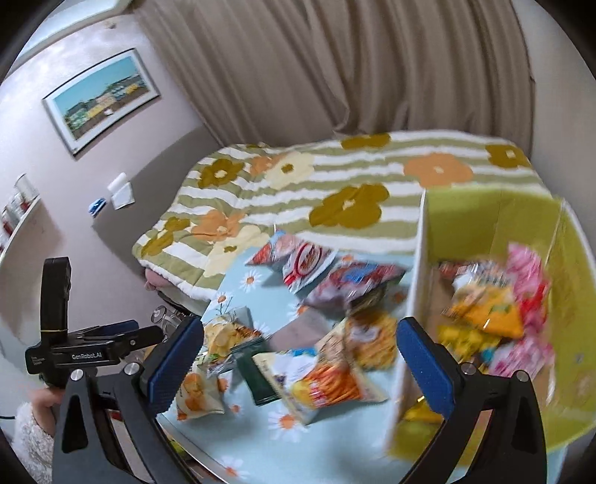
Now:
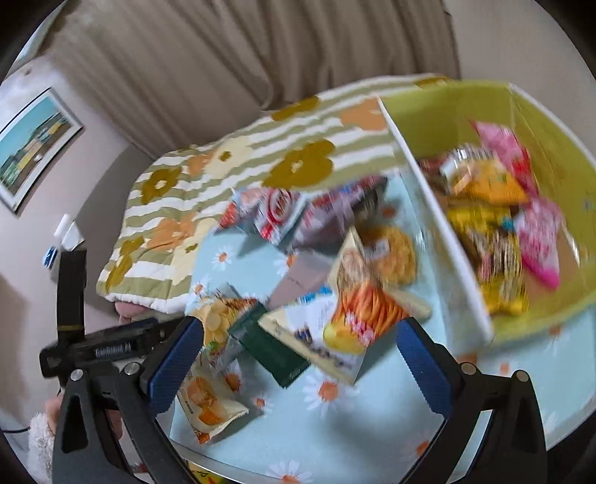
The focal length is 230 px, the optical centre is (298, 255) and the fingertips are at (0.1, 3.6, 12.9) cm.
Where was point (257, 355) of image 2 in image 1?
[246, 376]
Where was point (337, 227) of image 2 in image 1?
[341, 305]
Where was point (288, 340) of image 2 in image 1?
[269, 378]
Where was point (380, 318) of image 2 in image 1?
[335, 394]
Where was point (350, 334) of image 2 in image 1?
[308, 395]
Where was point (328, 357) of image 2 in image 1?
[293, 400]
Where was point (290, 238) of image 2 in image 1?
[306, 292]
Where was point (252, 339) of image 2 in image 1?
[246, 364]
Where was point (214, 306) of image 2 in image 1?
[226, 328]
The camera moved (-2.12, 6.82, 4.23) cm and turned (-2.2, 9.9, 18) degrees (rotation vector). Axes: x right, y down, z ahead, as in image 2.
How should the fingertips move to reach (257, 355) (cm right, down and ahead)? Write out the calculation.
In image 1: (246, 376)
Lens distortion: too large to triangulate
Estimated depth: about 24.0 cm
Right of the camera: about -4.6 cm
Down from the camera: about 11.4 cm
Offset = (right, down, depth) - fingertips = (-4.6, 11.4, 24.0) - (0.1, 3.6, 12.9) = (-4.7, 7.8, 11.1) cm
Between the fingers? no
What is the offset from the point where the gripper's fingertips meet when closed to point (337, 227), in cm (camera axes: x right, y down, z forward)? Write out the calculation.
In image 1: (341, 305)
Lens distortion: small
With the camera's turn undone = (341, 305) rotated by (2.2, -9.9, -18) degrees = (313, 286)
Parallax in y = 286 - 227 = 59 px
Pixels from centre = 286 - 255 = 31 px
Depth = (focal length * move down - pixels from centre * move ahead) / parallax = (230 * 6.82 - 31 * 4.23) / 59 = (1568.6 - 131.13) / 59 = 1437.47 / 59 = 24.4 cm
Right of the camera = (x - centre x) * depth / focal length = (337 - 298) * 24.4 / 230 = 4.1 cm
Down from the camera = (y - centre y) * depth / focal length = (227 - 255) * 24.4 / 230 = -3.0 cm
Offset = (right, down, depth) - fingertips = (4.1, -3.0, 24.4) - (0.1, 3.6, 12.9) = (4.0, -6.6, 11.5) cm
Between the fingers? no
